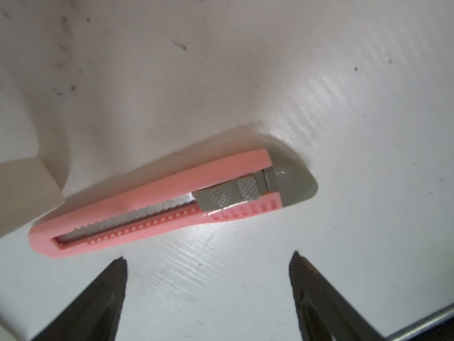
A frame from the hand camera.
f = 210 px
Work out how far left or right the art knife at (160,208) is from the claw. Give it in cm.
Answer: 2.5 cm left.
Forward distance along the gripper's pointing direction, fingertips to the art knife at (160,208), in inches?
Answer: Approx. 1.1 in.
